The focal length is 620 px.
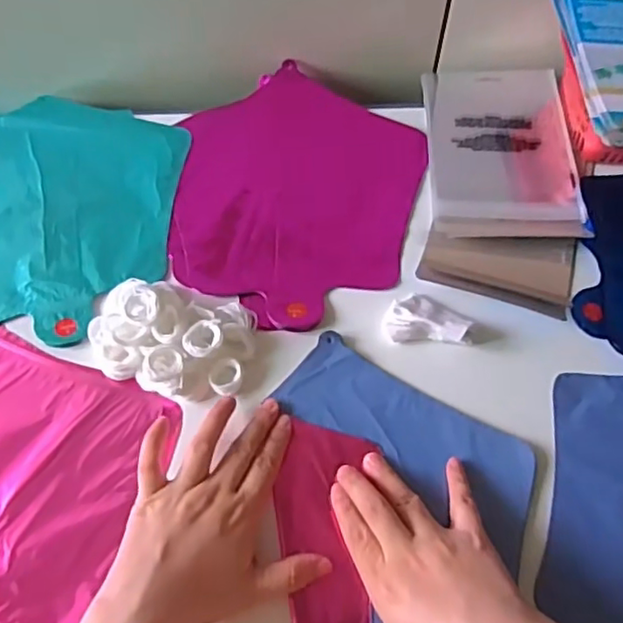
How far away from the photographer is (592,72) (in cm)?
45.6

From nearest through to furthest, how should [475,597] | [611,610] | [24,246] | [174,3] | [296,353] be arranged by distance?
1. [475,597]
2. [611,610]
3. [296,353]
4. [24,246]
5. [174,3]

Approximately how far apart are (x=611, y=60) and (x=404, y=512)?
0.364 meters

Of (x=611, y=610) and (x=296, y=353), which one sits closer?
(x=611, y=610)

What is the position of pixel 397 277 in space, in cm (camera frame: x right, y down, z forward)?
(6.8, -2.6, 48.5)

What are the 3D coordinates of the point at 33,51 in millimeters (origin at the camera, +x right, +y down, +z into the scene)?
(-263, -246, 584)

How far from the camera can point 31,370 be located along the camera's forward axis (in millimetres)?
448

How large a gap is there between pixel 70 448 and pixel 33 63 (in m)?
0.382

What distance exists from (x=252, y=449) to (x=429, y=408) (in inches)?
5.05

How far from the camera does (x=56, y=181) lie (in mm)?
531

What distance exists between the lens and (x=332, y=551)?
0.389 metres

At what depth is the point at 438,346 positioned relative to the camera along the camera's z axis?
45.8 cm

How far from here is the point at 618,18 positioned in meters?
0.489

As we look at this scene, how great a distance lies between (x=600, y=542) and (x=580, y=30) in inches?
14.84

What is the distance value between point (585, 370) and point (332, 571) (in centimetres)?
22.8

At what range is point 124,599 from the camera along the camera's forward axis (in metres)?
0.331

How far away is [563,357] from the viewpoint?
0.449 m

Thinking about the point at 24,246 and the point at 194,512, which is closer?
the point at 194,512

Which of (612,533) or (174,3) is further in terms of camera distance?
(174,3)

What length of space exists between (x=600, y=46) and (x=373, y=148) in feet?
0.631

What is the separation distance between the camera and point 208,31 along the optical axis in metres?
0.724

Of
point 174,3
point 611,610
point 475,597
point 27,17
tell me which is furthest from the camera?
point 174,3

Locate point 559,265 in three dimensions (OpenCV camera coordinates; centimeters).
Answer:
(19.8, -3.6, 49.1)
